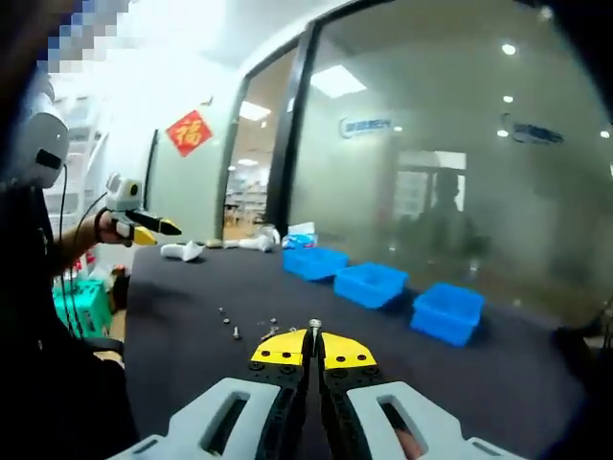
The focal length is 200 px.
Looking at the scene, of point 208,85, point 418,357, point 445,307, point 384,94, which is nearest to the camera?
point 418,357

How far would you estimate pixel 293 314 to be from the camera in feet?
1.07

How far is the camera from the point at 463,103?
41.4cm

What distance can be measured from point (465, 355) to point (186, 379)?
37.2 cm

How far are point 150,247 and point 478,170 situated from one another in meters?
1.07

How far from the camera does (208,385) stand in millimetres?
143

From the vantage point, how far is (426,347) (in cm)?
24.4

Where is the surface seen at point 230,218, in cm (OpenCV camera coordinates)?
(-81.0, -16.8, 179.9)

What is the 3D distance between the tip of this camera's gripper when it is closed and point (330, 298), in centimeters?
29.6

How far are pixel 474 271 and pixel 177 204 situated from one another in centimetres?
195.7

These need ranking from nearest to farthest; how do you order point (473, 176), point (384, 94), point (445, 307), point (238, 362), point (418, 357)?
point (238, 362)
point (418, 357)
point (445, 307)
point (473, 176)
point (384, 94)

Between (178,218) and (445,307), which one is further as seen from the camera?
(178,218)

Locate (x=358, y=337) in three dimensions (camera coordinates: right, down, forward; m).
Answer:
(0.065, 0.153, 0.276)

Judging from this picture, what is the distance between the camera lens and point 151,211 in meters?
1.30

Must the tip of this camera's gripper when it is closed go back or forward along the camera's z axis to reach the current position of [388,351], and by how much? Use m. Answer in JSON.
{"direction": "forward", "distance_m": 0.114}

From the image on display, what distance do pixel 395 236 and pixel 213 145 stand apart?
1.69 m

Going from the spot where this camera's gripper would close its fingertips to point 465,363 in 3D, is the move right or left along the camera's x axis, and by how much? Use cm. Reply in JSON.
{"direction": "right", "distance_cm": 20.5}

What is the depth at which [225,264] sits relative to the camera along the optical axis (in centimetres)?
52.9

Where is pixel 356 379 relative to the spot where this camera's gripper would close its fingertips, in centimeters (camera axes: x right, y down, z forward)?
(0.4, -0.2, -6.6)

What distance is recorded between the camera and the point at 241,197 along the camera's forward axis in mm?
1762

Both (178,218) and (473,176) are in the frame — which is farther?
(178,218)

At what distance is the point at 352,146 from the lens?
2.428 ft

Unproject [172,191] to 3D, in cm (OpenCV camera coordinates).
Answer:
(-122.0, -38.9, 138.7)

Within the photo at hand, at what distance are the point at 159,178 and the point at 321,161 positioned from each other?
141.4cm

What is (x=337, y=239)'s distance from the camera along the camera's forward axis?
0.81 metres

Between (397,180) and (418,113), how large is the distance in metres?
0.26

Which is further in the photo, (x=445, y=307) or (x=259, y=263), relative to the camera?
(x=259, y=263)
